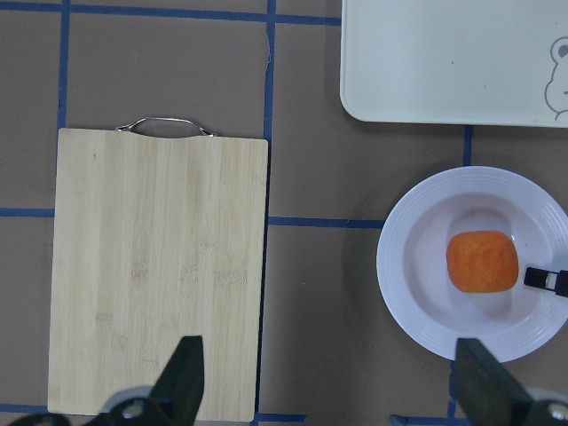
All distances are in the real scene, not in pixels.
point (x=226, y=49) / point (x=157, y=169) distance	16.6 centimeters.
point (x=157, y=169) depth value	48.2 centimeters.
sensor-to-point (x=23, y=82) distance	48.5 centimeters.
